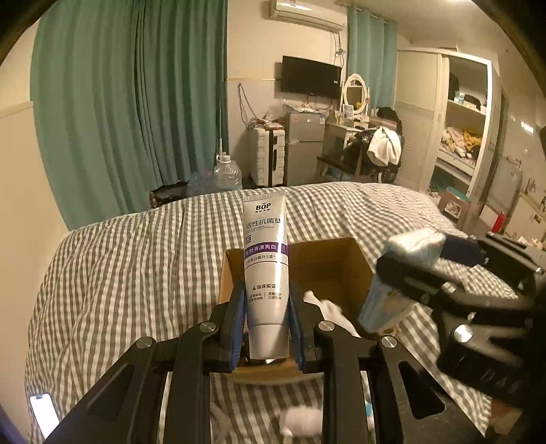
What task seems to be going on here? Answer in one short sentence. A gripper is holding a white tube over an open box, seemingly to pack or unpack it.
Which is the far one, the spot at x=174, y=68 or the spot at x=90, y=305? the spot at x=174, y=68
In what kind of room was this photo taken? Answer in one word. Bedroom
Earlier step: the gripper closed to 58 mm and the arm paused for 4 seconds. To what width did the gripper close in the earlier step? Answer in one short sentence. The gripper closed to 58 mm.
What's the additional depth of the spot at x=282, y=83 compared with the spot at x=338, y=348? 176.5 centimetres
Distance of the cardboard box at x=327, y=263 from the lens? 36.2 centimetres
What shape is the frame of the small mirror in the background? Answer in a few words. A rounded oval
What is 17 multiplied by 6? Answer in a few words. One hundred and two
